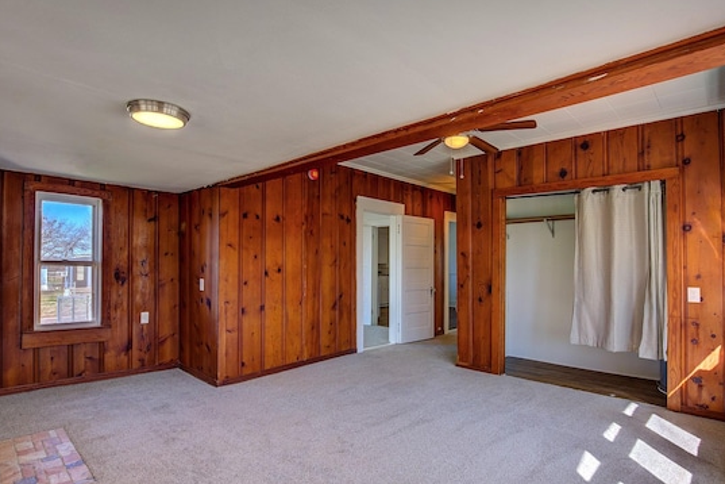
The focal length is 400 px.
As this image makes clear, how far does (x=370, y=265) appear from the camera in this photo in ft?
28.4

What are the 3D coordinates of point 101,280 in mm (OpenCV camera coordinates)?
(-2955, 439, 4386)

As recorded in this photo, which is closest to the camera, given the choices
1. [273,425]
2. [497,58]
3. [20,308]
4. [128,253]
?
[497,58]

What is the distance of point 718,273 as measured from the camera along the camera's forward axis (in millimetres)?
3406

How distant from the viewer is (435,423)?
3150mm

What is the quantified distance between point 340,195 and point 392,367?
237 centimetres

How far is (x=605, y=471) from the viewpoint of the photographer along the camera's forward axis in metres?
2.48

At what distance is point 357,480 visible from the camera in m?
2.31

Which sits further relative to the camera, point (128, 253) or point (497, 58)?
point (128, 253)

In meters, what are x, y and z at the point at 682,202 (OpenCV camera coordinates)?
(2.75, -0.34, 3.58)

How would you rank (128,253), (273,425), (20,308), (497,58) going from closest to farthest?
1. (497,58)
2. (273,425)
3. (20,308)
4. (128,253)

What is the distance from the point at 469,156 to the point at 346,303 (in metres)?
2.51

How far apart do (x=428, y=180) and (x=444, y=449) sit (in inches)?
177

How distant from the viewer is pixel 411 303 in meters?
6.32

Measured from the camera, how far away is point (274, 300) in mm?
4718

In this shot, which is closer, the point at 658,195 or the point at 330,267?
the point at 658,195

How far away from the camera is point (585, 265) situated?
4.42 m

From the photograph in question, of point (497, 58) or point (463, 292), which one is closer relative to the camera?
point (497, 58)

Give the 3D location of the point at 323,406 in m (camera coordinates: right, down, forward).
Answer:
(-0.36, 1.47, 3.51)

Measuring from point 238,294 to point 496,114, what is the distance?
331 centimetres

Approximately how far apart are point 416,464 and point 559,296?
3.38 m

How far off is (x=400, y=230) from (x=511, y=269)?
5.57ft

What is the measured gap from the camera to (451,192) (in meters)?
7.46
